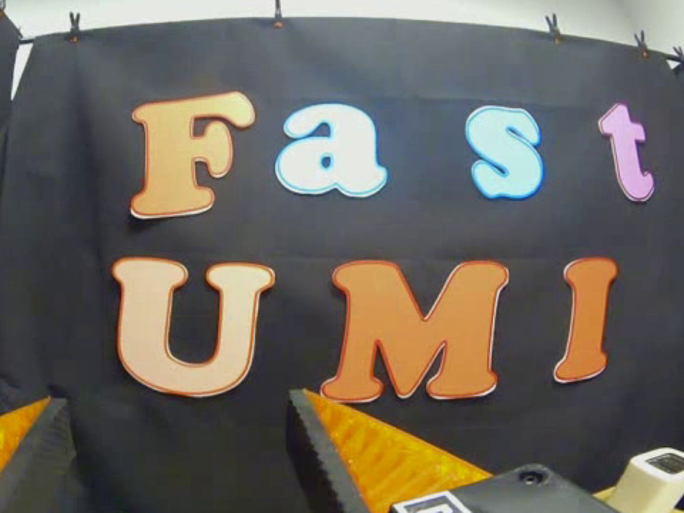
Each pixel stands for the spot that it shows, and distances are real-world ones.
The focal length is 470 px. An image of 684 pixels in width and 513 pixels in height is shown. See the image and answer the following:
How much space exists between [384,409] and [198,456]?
1.220 ft

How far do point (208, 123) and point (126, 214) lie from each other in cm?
30.4

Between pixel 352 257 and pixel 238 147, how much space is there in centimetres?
36.6

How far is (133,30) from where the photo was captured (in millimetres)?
1010

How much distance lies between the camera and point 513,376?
0.879m

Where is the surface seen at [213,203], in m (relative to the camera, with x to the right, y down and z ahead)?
(-0.266, -0.125, 0.911)

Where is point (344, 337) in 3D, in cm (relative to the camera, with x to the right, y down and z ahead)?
(1.1, 17.2, 86.2)

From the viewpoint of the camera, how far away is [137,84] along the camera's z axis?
0.970 meters

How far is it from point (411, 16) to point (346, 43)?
0.253 metres

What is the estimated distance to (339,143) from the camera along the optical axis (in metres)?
0.964

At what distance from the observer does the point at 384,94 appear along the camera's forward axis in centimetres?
100.3

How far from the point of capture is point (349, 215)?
92.2 cm

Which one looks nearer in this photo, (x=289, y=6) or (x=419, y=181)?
(x=419, y=181)

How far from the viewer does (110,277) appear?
85.7 cm

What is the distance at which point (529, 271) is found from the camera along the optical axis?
0.918 meters

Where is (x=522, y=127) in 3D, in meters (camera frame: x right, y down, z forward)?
(0.453, -0.312, 0.995)

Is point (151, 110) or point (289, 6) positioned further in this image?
point (289, 6)

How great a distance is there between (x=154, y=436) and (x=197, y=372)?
18.6 cm

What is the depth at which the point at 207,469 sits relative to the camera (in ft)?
2.642

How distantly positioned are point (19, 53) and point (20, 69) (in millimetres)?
83

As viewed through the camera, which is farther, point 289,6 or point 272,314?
point 289,6
